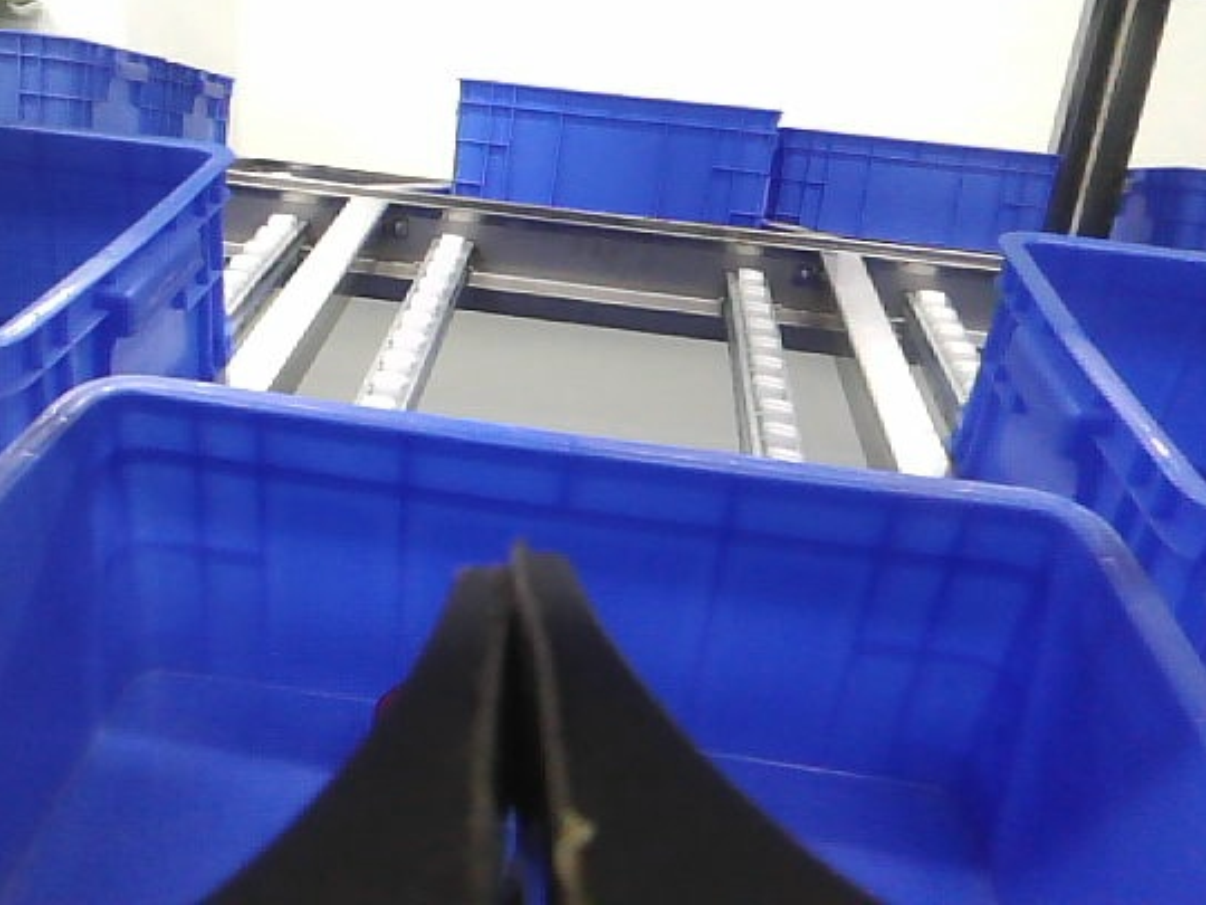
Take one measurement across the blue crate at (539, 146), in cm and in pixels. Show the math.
True size ≈ 42.0 cm
Edges: (458, 137), (769, 170)
Size in the image = √((769 − 458)² + (170 − 137)²) = 313 px
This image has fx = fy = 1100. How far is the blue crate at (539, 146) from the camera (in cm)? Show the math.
Depth = focal length × true size ÷ size in the image = 1100 × 42.0 ÷ 313 = 147.6 cm
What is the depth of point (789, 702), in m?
0.505
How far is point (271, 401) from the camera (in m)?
0.475
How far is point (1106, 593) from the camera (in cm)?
40.9
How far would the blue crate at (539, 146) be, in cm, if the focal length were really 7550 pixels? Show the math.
Depth = focal length × true size ÷ size in the image = 7550 × 42.0 ÷ 313 = 1013.1 cm
